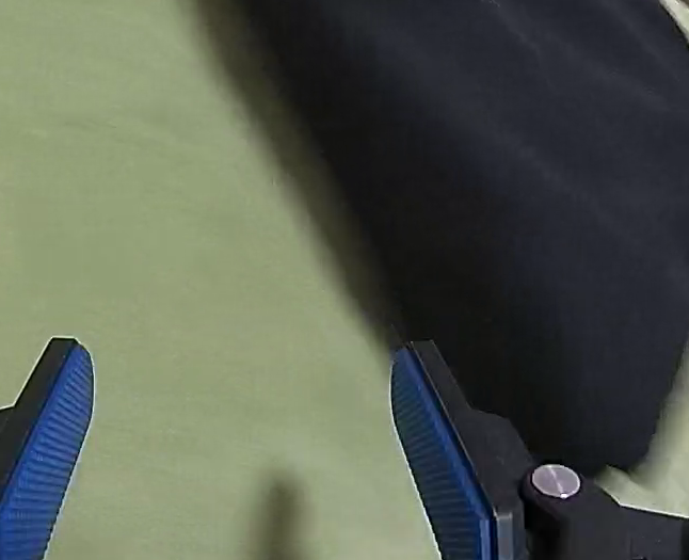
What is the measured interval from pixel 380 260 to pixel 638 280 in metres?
0.088

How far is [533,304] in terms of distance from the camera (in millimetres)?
180

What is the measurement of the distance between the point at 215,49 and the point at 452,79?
0.313 feet

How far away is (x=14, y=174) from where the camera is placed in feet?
0.557

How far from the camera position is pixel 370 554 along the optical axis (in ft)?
0.537

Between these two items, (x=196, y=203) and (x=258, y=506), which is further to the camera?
(x=196, y=203)

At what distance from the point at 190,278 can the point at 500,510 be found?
12.4cm

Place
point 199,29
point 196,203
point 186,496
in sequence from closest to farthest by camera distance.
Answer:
point 186,496 < point 196,203 < point 199,29

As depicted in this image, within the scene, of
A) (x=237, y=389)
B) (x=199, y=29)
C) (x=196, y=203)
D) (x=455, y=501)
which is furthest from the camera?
(x=199, y=29)

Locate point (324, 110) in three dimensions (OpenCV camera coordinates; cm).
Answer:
(-0.6, -5.6, 21.3)

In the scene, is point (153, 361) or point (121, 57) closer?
point (153, 361)

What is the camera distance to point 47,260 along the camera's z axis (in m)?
0.162

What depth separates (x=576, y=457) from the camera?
17.3cm

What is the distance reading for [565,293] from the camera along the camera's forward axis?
18.3 centimetres

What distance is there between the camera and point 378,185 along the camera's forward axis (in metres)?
0.205

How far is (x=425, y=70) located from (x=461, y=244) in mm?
59

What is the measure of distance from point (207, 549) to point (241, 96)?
0.524 ft

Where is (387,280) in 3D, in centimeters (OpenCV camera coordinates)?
(1.4, 0.0, 21.3)

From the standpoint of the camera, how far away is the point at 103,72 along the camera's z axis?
0.678 feet

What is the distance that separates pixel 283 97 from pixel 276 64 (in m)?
0.019

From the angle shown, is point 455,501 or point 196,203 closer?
point 455,501

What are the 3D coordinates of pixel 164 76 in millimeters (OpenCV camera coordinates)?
(-63, -72, 219)

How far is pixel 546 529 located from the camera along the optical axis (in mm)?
76
